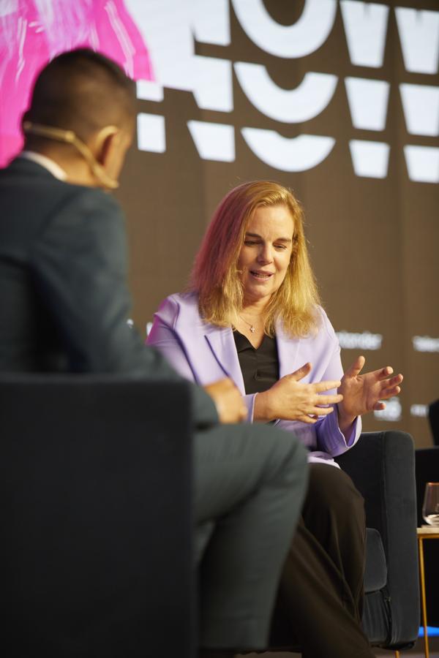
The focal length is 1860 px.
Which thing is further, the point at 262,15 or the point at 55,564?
the point at 262,15

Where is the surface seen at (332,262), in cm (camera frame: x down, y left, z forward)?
(-36, -61, 1000)

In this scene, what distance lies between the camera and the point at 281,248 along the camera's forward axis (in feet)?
18.3

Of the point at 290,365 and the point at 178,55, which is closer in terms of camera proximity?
the point at 290,365

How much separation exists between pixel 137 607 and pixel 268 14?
24.5 ft

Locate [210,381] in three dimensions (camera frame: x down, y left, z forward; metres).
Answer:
(0.15, 0.03, 5.18)

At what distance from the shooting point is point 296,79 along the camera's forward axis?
32.6ft

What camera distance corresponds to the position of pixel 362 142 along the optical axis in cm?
1019

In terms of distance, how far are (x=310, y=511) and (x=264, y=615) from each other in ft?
5.59

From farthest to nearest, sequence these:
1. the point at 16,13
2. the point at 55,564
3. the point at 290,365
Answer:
the point at 16,13 → the point at 290,365 → the point at 55,564

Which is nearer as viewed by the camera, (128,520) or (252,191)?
(128,520)

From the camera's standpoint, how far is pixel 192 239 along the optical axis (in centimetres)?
926

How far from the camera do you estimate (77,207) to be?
9.07 ft

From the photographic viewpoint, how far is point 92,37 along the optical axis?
855 centimetres

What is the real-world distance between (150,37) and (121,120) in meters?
5.91

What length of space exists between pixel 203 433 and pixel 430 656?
433 centimetres

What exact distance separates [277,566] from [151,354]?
1.33ft

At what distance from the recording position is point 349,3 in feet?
33.4

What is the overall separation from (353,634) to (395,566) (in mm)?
1037

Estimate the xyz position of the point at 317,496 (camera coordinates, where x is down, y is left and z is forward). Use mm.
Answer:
(415, -242, 4602)

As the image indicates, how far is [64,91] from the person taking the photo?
3.05m

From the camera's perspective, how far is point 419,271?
1046cm

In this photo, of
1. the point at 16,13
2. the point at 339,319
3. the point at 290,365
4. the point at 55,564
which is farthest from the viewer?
the point at 339,319
